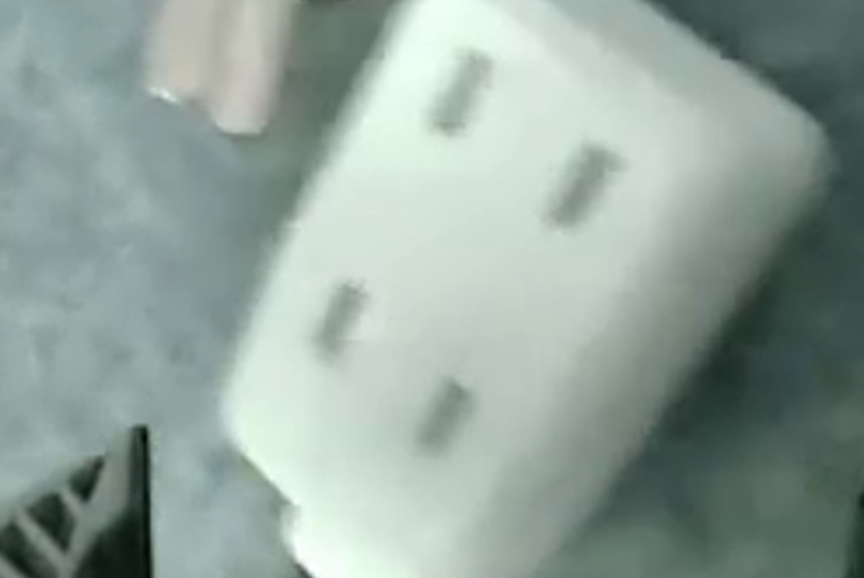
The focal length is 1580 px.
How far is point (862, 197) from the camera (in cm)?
12.6
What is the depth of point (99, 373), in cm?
17.0
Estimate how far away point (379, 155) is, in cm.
12.5
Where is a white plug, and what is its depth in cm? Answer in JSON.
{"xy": [550, 194], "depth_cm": 11.6}
